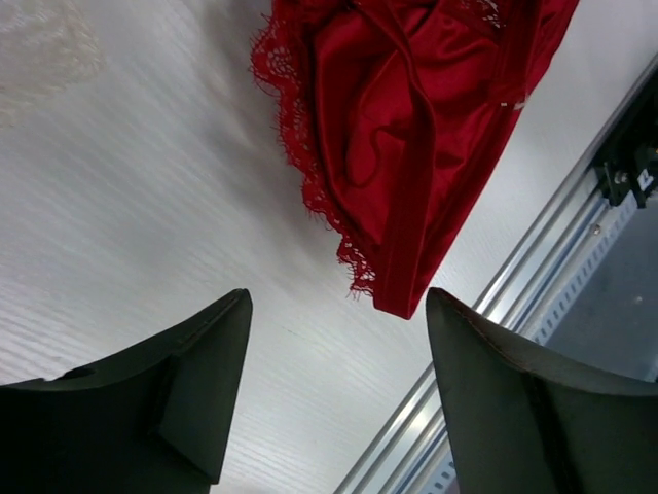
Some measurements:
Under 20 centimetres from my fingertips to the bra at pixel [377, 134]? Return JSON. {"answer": true}
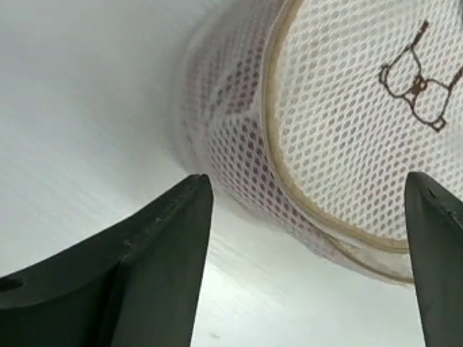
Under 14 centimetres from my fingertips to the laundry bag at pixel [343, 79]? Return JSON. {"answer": true}
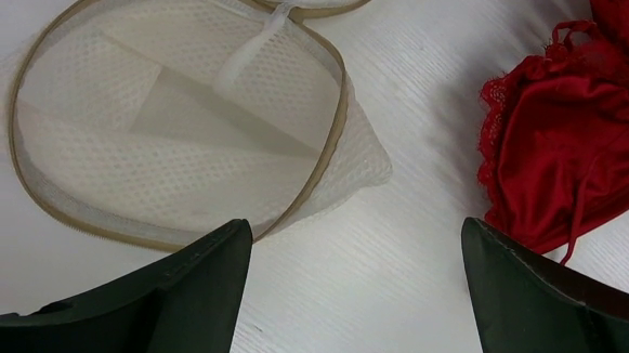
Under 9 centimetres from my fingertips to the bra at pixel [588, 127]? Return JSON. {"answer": false}
